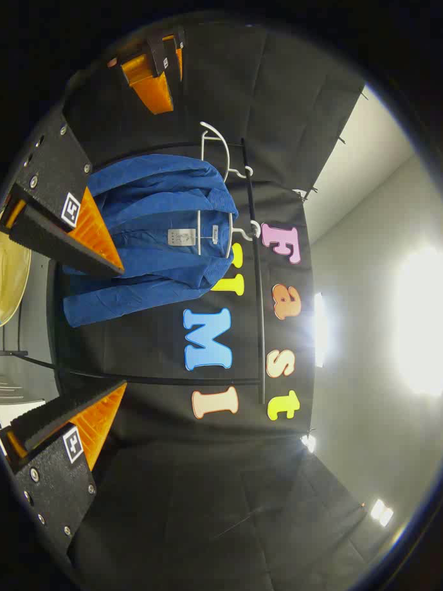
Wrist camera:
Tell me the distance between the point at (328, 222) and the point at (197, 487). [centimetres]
334 centimeters
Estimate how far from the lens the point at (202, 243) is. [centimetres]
60 centimeters
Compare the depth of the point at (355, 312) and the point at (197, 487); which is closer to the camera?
The point at (197, 487)
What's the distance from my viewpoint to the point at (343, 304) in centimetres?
234 centimeters
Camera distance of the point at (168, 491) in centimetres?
57 centimeters
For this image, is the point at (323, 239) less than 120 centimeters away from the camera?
No
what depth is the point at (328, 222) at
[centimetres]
251 centimeters
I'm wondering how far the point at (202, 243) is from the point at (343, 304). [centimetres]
261 centimeters
